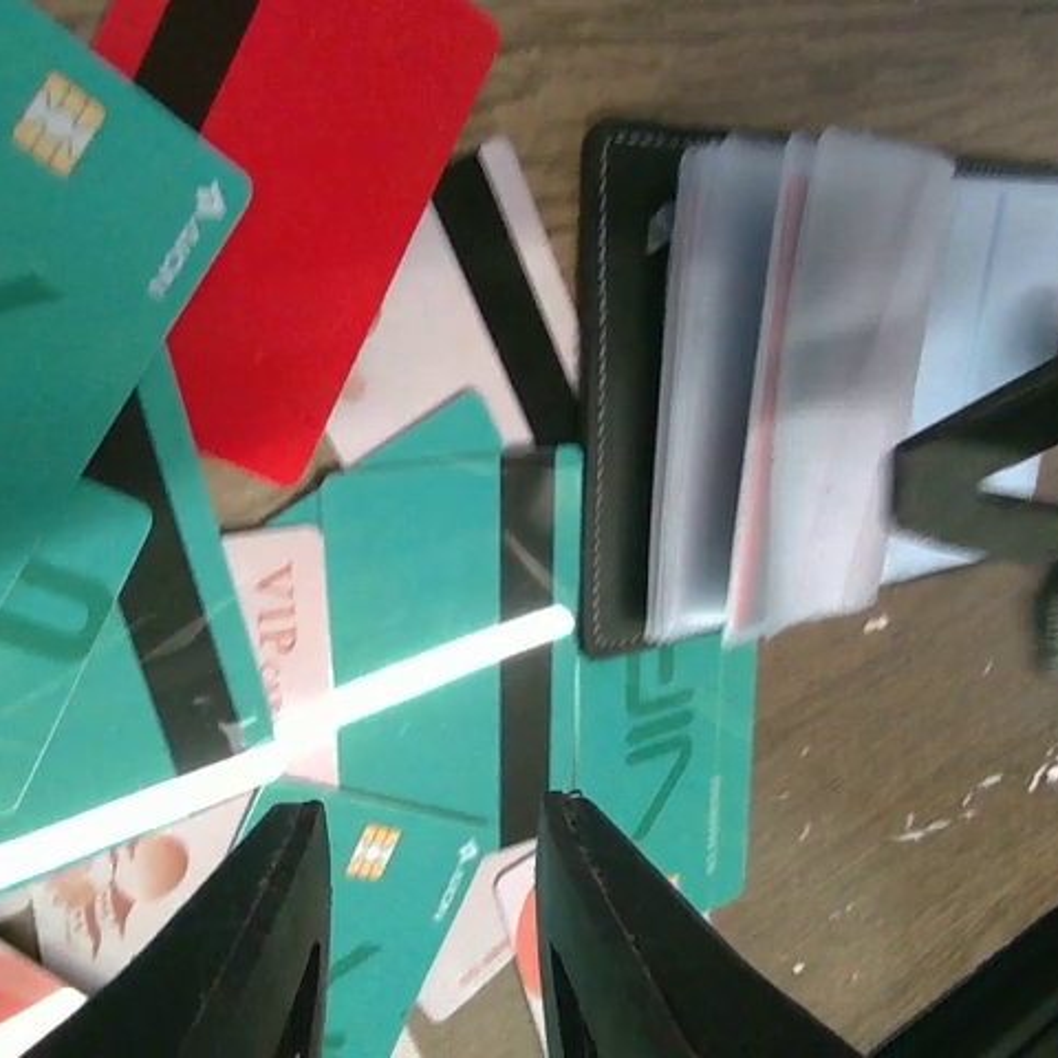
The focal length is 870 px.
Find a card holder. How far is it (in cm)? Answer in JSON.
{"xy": [629, 155], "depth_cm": 16.0}
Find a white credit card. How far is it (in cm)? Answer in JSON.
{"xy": [433, 347], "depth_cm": 15.2}
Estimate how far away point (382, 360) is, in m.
0.148
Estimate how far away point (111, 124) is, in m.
0.121
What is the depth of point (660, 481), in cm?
17.3
